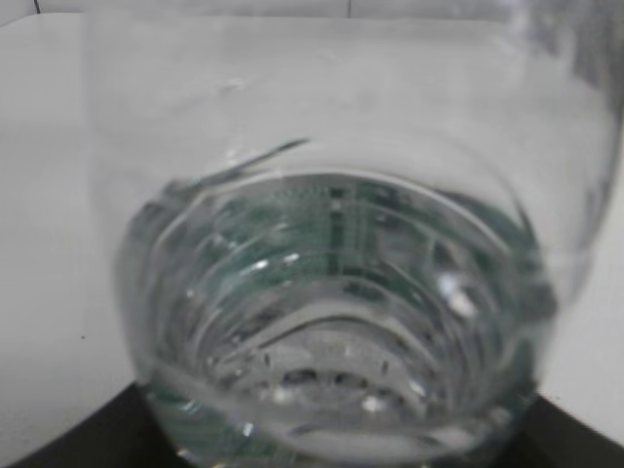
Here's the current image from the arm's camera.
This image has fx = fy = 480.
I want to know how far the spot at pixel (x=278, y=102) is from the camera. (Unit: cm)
36.7 centimeters
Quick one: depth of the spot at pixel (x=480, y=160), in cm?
31.5 centimeters
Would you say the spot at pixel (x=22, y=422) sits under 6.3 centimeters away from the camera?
no
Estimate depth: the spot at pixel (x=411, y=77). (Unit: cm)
40.3 centimeters
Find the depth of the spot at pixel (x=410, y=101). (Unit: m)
0.372 meters
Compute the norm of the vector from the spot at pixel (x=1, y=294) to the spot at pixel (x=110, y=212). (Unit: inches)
2.7 inches
